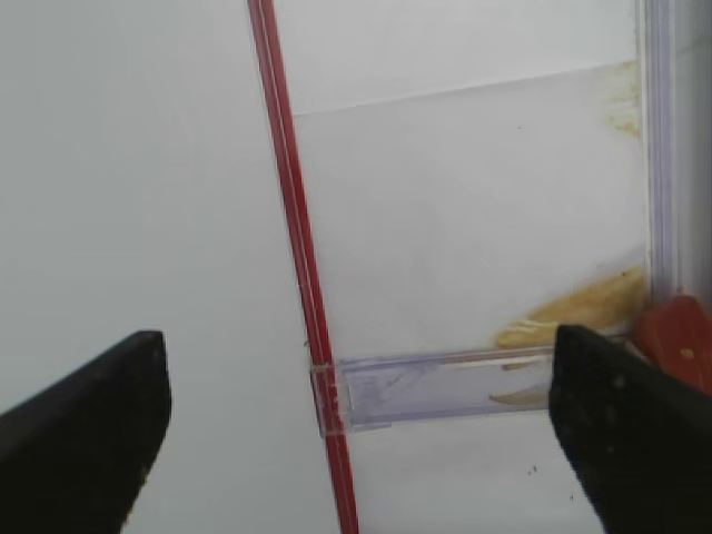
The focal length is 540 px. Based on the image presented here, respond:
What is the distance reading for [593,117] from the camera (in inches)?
9.50

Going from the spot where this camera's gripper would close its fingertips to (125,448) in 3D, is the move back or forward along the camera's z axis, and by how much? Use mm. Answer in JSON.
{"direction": "back", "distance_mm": 20}

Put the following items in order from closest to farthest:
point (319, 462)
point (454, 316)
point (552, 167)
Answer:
1. point (552, 167)
2. point (454, 316)
3. point (319, 462)

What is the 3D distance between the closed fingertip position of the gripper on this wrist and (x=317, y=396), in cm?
17.5

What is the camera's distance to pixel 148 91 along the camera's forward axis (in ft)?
0.830

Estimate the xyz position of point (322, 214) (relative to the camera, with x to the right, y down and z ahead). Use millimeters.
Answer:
(-17, -13, 262)

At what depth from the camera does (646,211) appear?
250 millimetres

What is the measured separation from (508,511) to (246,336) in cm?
16.9

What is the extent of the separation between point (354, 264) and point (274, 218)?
0.147 feet

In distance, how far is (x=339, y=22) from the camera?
239 millimetres

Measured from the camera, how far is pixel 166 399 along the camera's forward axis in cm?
12.0

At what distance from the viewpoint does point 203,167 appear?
260 mm

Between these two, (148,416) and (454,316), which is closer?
(148,416)

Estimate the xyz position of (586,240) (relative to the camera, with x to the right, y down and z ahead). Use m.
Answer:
(0.107, 0.000, 0.255)

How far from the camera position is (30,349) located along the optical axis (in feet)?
0.958

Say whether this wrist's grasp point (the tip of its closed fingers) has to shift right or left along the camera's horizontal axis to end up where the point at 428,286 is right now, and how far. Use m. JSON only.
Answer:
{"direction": "right", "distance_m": 0.034}

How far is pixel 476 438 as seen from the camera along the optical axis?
28.5cm

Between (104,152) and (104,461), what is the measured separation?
0.661 ft

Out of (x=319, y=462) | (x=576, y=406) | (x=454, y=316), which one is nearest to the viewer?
(x=576, y=406)

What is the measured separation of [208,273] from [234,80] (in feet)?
0.309

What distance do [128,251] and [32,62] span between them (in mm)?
97

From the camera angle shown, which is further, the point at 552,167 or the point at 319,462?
the point at 319,462

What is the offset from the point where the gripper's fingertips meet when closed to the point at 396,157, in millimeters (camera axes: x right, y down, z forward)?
(17, -67, 131)

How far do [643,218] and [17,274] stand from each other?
307 millimetres

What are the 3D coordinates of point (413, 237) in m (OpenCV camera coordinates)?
(0.027, -0.002, 0.261)

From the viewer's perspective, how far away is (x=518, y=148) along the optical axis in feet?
0.810
